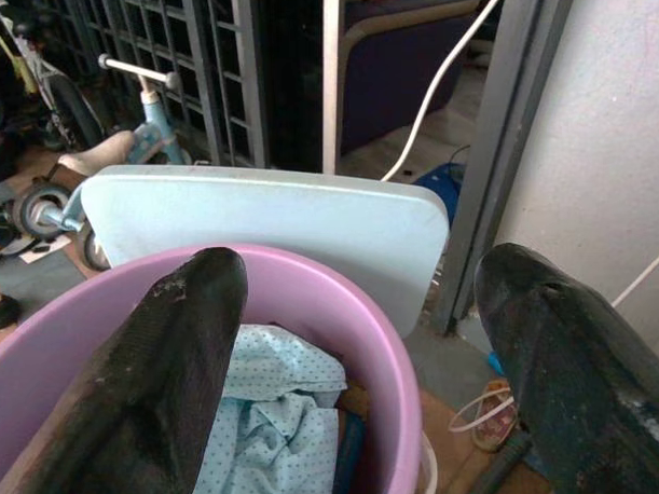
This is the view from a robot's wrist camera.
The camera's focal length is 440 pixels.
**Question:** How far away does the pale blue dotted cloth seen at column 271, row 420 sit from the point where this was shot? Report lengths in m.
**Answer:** The pale blue dotted cloth seen at column 271, row 420 sits about 0.266 meters away.

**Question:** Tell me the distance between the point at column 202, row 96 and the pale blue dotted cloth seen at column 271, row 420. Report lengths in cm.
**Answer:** About 108.4 centimeters apart.

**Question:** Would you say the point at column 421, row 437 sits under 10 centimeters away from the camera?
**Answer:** No.

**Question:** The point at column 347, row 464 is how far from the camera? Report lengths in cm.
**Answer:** Roughly 31.2 centimeters from the viewpoint.

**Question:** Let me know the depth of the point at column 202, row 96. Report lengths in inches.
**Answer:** The depth is 46.2 inches.

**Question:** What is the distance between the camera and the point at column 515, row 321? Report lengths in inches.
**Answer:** Roughly 3.3 inches.

